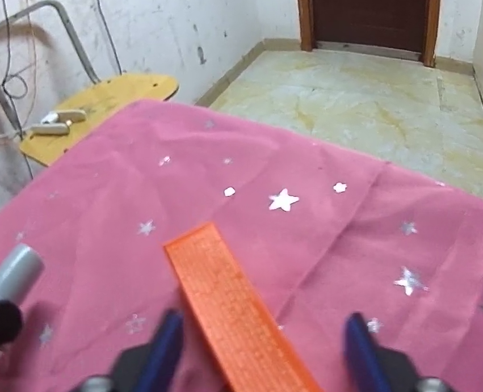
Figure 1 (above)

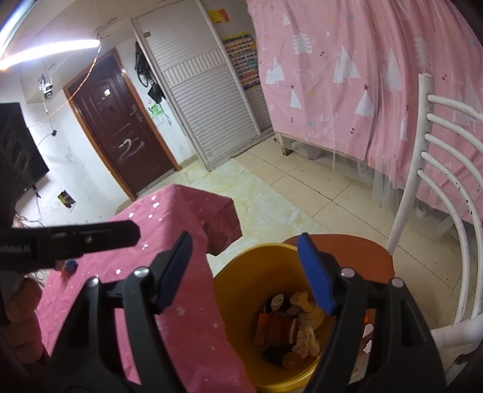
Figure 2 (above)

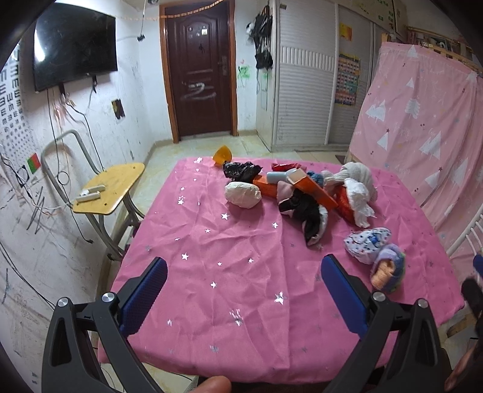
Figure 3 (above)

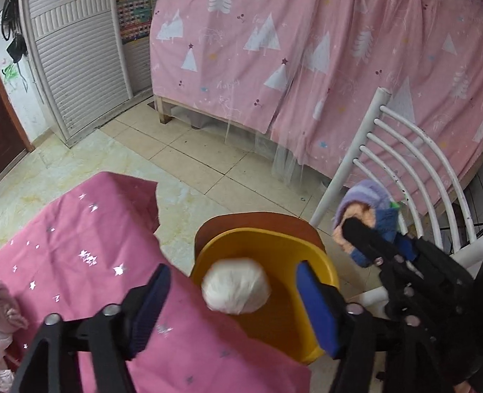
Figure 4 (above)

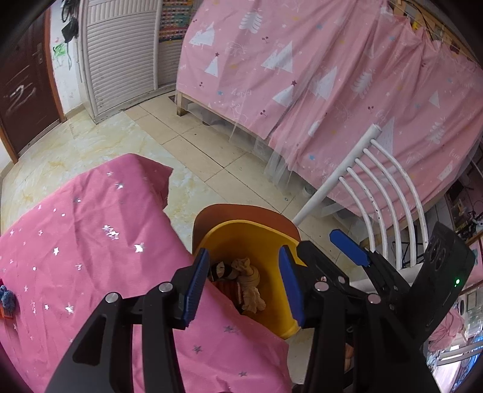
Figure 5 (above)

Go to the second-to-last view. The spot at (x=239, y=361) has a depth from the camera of 14.6 cm.
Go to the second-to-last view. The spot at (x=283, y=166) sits 119.6 cm from the camera.
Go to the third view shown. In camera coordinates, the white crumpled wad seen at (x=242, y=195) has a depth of 27.0 cm.
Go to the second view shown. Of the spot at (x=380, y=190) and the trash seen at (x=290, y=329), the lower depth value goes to the trash seen at (x=290, y=329).
